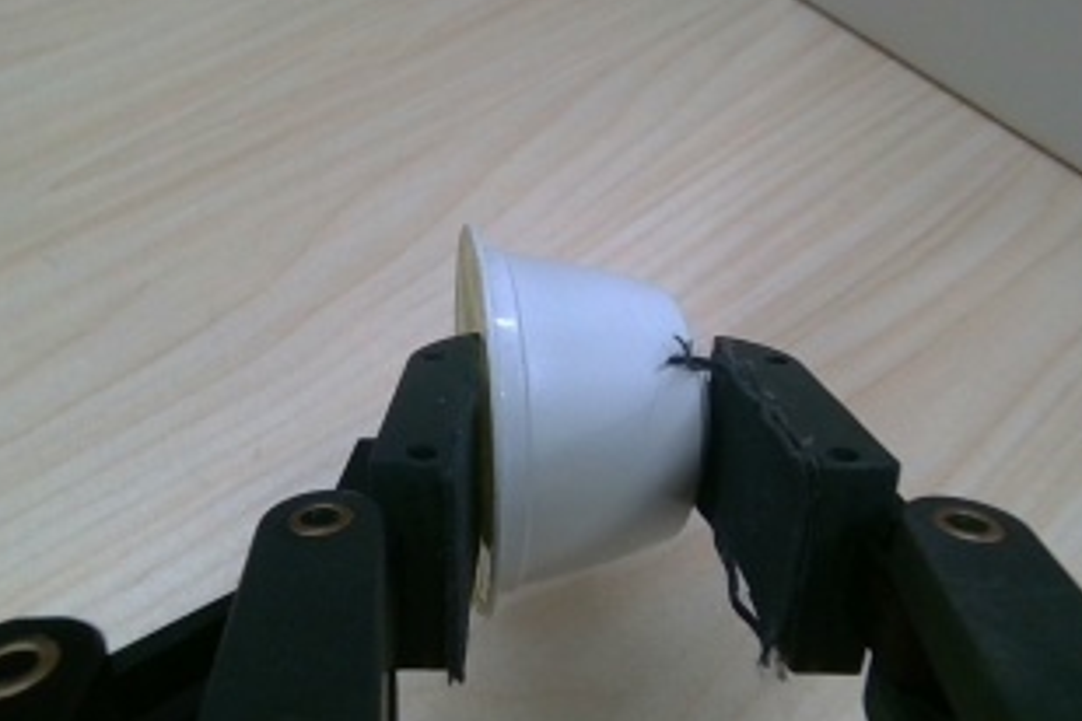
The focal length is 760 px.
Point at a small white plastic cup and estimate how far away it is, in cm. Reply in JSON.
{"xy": [579, 435], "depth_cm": 9.1}
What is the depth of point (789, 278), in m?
0.189
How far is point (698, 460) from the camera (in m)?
0.099
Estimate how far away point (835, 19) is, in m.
0.245
